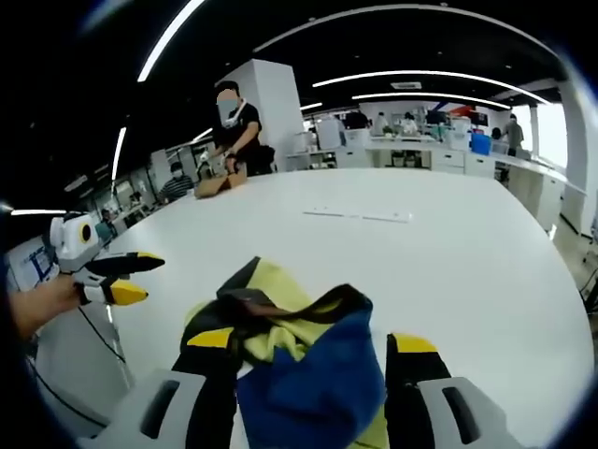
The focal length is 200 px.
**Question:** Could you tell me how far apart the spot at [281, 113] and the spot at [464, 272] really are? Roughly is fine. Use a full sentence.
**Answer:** The direct distance between the spot at [281, 113] and the spot at [464, 272] works out to 317cm.

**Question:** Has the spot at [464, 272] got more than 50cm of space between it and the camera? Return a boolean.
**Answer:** False

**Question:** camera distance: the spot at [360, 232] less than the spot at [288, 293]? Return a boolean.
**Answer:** False

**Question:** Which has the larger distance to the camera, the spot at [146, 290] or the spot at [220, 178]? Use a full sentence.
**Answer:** In this photo, of the spot at [146, 290] and the spot at [220, 178], the more distant one is the spot at [220, 178].

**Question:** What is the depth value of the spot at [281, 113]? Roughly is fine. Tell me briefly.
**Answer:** The camera is separated from the spot at [281, 113] by 259cm.

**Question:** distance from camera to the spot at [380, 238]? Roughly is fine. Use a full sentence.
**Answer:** From where the picture was taken, the spot at [380, 238] is about 38cm away.

